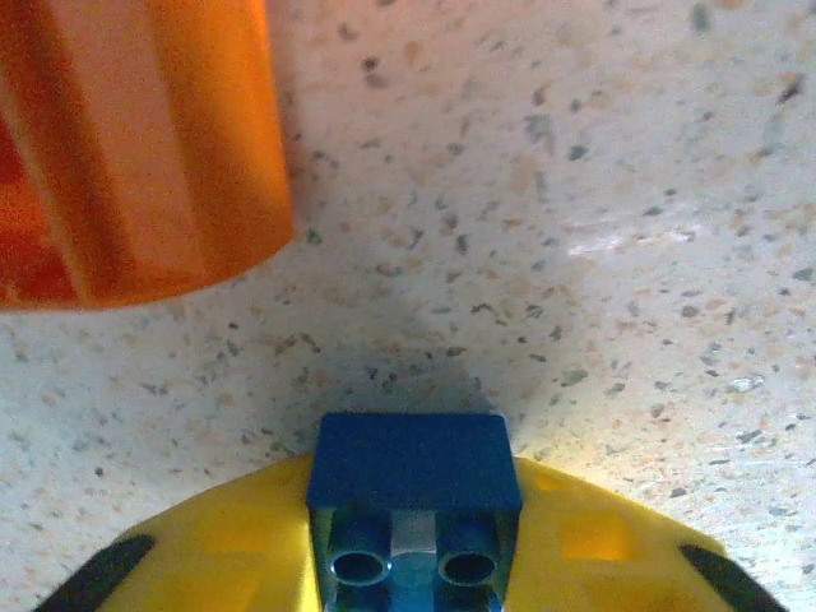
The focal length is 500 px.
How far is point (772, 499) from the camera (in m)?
0.099
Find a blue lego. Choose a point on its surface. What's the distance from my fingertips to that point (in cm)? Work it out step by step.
Where the fingertips would meet: at (414, 487), depth ≈ 9.3 cm
Blue lego: at (415, 497), depth ≈ 7.3 cm
Forward = object depth − fingertip depth = 7.3 − 9.3 = -2.0 cm
Right of the fingertips ≈ 0.0 cm
Down from the fingertips ≈ -0.6 cm
Distance = √(forward² + right² + down²) = √((-2.0)² + 0.0² + (-0.6)²) = 2.1 cm
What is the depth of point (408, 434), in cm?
8.3
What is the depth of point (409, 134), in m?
0.062
